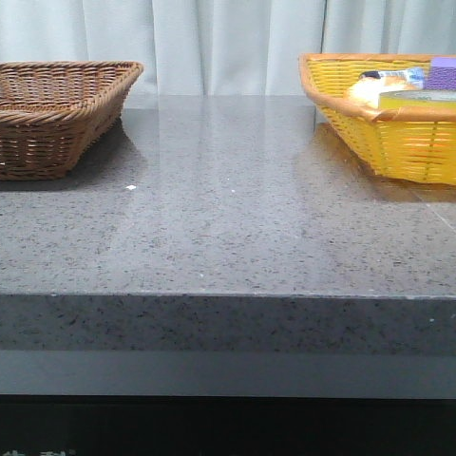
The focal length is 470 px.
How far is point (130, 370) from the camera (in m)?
0.29
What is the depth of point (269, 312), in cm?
25.3
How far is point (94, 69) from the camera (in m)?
0.66
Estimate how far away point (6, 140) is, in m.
0.37
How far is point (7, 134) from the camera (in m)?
0.36
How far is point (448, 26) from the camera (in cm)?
81.2
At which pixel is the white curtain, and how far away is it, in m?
(181, 47), 0.800 m
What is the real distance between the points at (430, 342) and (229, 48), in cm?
66.5
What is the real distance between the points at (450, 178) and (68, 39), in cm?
69.1
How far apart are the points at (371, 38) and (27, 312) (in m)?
0.77
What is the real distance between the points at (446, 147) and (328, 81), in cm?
36.1
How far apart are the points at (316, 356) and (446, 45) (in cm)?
74.6
